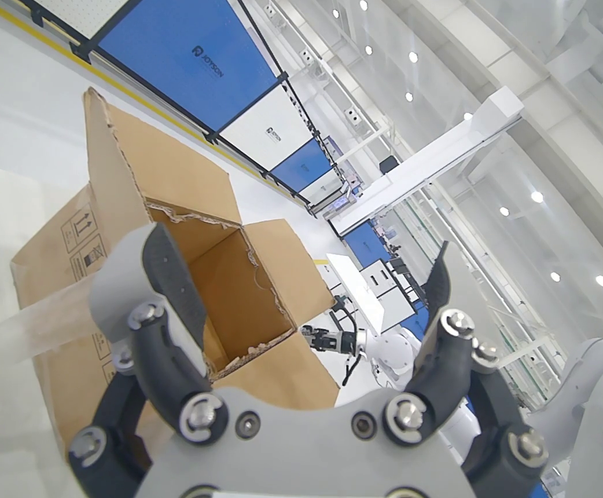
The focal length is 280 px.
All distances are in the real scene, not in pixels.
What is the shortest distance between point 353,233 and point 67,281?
6.287m

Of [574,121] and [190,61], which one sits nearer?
[190,61]

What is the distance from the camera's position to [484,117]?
4.302 meters

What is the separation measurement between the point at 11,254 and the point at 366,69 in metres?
7.836

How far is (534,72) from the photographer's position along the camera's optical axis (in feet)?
13.272

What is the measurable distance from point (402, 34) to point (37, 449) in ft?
23.121

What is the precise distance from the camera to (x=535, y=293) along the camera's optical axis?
592.9 centimetres

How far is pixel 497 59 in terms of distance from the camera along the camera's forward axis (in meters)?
4.168

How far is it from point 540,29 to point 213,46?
4966 mm

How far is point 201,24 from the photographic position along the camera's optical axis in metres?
1.893

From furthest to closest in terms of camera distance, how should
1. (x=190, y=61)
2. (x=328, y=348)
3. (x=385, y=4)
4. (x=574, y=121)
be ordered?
(x=385, y=4) > (x=574, y=121) > (x=190, y=61) > (x=328, y=348)

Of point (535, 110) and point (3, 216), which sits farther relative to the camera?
point (535, 110)

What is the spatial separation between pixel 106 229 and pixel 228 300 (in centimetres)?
31.2

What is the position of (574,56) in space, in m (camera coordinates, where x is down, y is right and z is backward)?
(-2.912, 4.160, -3.568)

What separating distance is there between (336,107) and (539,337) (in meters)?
7.038

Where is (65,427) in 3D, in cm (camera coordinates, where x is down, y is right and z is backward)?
(17.3, -23.0, -26.4)

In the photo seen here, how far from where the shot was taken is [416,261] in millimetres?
6716

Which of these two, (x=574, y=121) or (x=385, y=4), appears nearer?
(x=574, y=121)

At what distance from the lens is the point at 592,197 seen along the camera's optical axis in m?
4.121

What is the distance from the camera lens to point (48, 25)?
1528mm

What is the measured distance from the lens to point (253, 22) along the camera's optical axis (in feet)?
6.712

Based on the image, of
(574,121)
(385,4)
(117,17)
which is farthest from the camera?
(385,4)

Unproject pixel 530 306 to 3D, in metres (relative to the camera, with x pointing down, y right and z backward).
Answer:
(1.300, 5.098, -5.952)
